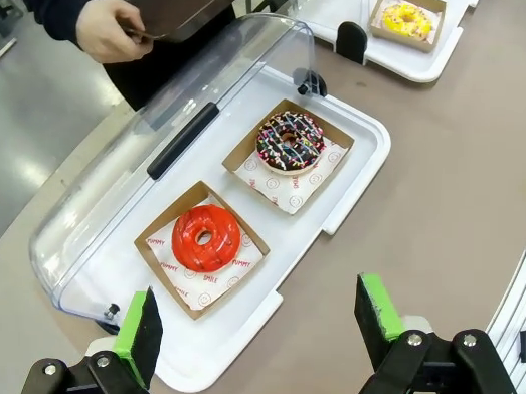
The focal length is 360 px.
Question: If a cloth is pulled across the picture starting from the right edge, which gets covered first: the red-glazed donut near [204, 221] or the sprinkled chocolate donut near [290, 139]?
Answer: the sprinkled chocolate donut

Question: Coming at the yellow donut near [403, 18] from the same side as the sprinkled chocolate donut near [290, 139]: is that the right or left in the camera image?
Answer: left

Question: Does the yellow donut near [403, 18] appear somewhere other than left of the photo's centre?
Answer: yes

